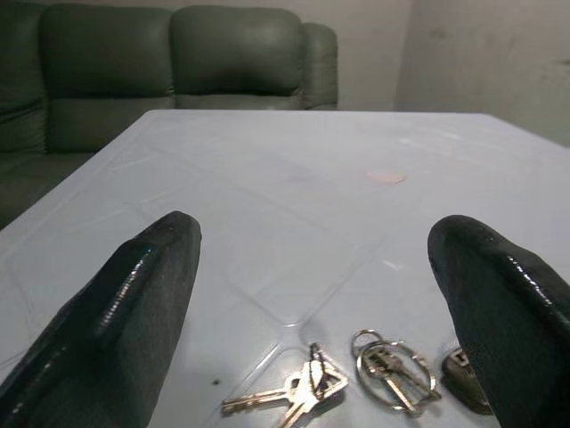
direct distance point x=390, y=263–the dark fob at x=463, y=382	11.4 cm
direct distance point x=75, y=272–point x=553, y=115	105.5 cm
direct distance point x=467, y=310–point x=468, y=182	42.7 cm
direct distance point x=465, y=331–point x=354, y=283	18.3 cm
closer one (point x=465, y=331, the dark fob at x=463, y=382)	point x=465, y=331
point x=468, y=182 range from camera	46.0 cm
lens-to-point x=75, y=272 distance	26.4 cm
